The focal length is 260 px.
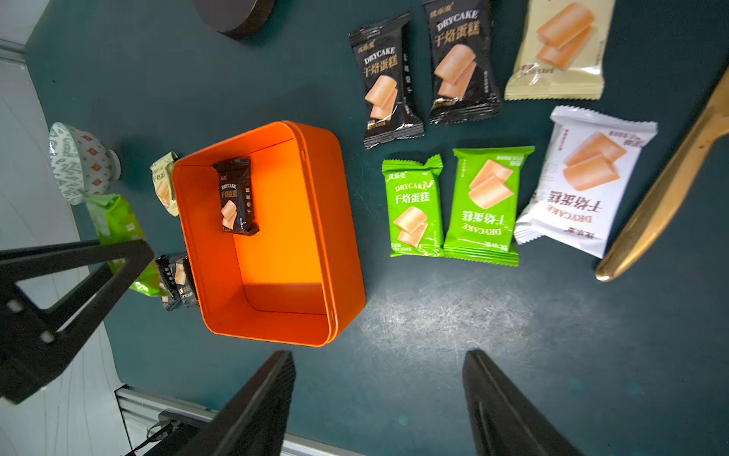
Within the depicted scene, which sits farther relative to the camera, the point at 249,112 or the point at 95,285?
the point at 249,112

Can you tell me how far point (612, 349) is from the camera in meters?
0.182

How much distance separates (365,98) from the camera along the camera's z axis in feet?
0.717

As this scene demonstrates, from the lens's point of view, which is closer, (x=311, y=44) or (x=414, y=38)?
(x=414, y=38)

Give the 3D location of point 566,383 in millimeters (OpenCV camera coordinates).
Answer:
(154, 115, 198)

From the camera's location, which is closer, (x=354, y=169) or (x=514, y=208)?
(x=514, y=208)

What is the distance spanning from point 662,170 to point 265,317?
1.214ft

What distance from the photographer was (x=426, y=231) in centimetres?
21.5

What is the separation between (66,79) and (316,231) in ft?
2.193

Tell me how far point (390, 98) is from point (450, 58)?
0.167 feet

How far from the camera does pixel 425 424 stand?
258mm

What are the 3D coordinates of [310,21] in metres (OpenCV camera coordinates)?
(-0.057, -0.186, 0.250)

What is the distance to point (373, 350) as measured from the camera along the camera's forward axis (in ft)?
0.895

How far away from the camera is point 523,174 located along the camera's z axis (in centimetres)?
19.2

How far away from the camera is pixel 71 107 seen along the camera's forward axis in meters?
0.501

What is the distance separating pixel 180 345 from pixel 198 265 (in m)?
0.254

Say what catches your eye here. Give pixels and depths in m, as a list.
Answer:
- wooden knife (663, 189): 0.157 m
- dark green mat (434, 316): 0.237 m
- storage box (284, 237): 0.302 m

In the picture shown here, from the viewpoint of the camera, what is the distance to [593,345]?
18.7 centimetres
